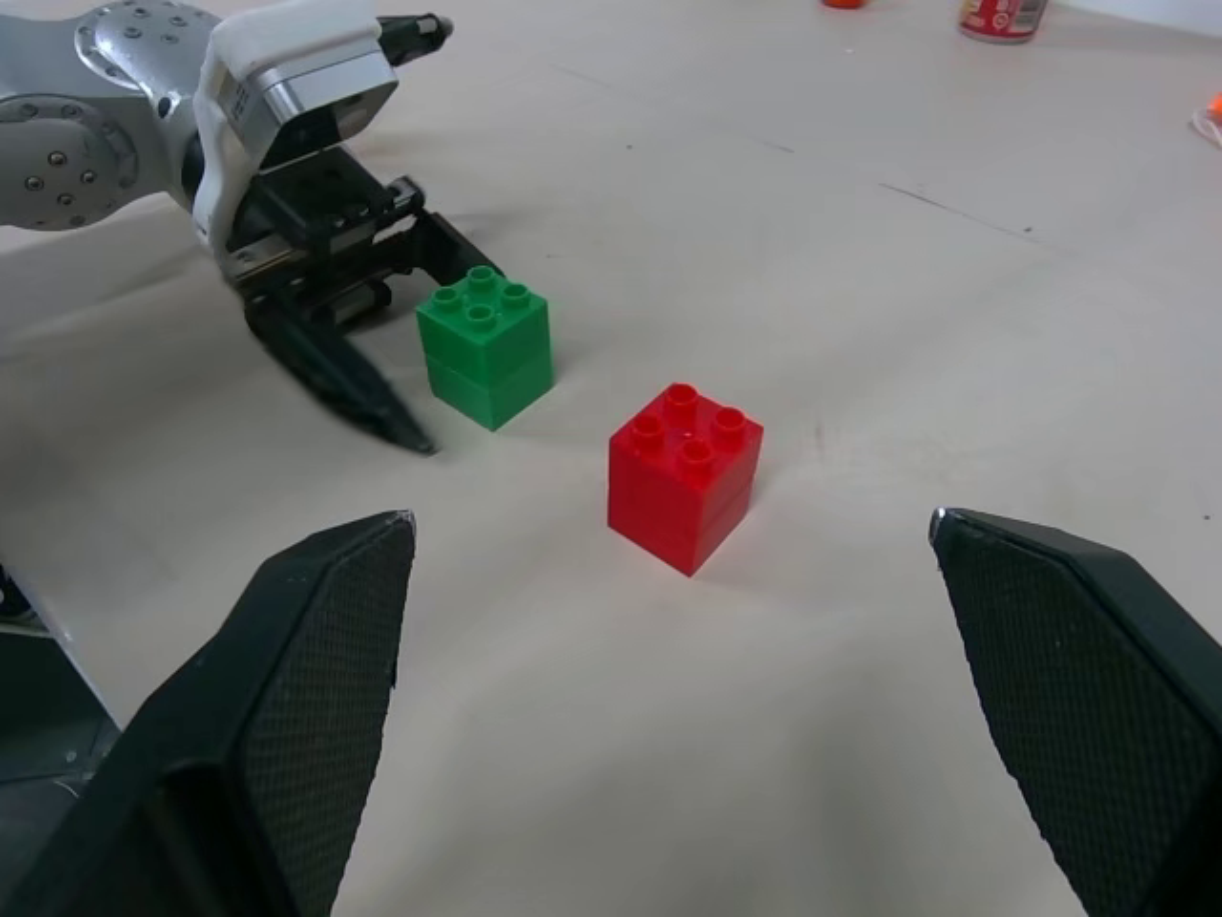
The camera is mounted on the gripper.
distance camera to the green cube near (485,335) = 9.0 inches
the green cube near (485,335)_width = 1.6 inches
